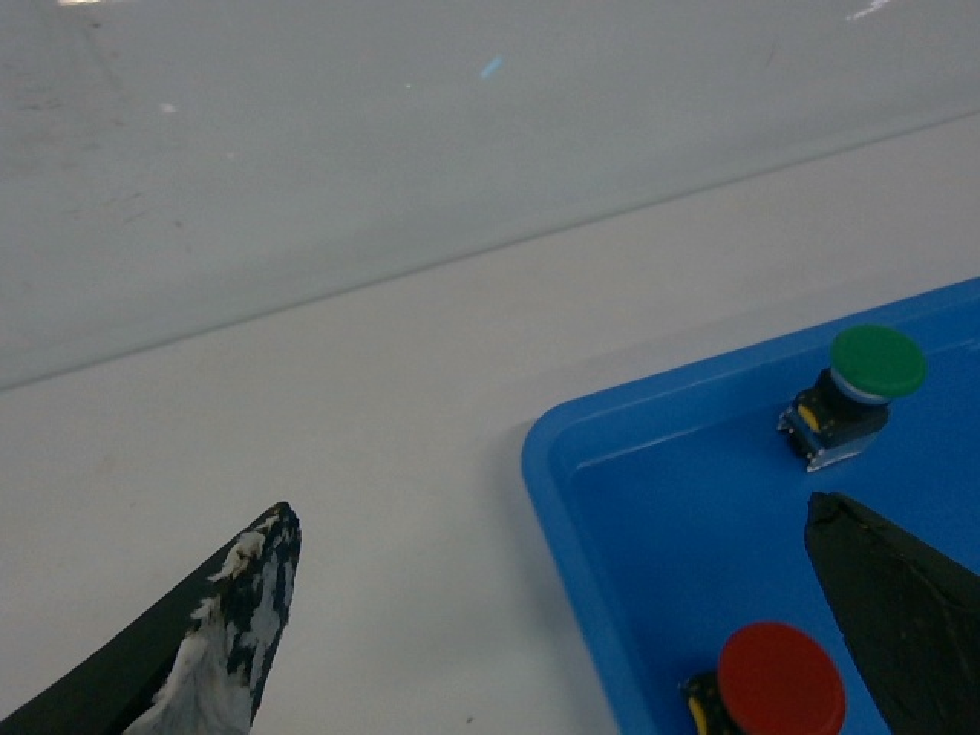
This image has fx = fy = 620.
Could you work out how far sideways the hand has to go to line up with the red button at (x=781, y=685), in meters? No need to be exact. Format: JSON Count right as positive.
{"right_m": 0.08}
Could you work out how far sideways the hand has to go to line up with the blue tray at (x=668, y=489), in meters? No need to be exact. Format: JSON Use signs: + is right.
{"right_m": 0.07}
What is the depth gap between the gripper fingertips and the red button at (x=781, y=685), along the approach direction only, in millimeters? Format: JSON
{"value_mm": 42}
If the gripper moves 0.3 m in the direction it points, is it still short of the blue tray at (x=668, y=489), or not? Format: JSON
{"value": false}
